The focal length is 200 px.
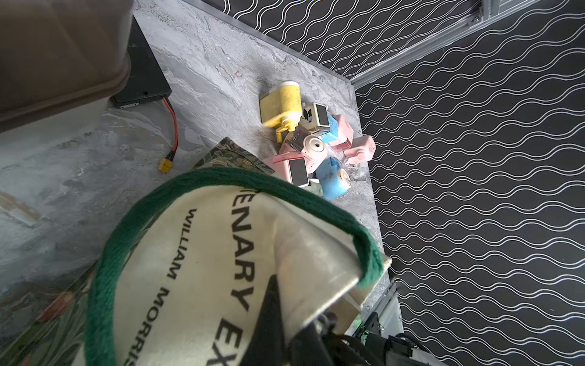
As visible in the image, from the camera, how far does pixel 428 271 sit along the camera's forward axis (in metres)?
0.711

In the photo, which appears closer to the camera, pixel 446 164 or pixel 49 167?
pixel 49 167

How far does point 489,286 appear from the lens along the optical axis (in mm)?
603

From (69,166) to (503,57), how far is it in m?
0.952

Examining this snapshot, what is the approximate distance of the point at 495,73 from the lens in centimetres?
57.9

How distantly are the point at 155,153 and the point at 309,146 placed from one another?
0.855ft

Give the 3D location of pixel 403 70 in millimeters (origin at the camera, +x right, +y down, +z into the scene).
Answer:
(412, -356, 735)

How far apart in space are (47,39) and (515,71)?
884mm

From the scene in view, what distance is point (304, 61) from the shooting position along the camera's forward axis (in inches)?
23.57

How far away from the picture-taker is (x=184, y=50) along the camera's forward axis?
1.087 feet

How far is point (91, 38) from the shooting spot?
99 mm

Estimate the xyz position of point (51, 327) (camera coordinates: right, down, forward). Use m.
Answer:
(-0.179, 0.107, 0.154)

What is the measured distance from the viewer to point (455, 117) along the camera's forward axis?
644 mm

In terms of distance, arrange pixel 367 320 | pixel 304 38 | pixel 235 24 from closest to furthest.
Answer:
pixel 235 24 → pixel 304 38 → pixel 367 320

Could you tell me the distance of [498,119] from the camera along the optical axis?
58.0cm

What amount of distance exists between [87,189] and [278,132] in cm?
30.4

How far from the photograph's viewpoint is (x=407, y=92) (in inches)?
28.76

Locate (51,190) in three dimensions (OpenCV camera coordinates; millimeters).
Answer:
(-241, 14, 206)

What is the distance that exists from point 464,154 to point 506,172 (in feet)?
0.343

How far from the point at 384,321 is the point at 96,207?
31.95 inches

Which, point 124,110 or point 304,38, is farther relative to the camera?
point 304,38

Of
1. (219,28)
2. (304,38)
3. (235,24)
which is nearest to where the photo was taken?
(219,28)
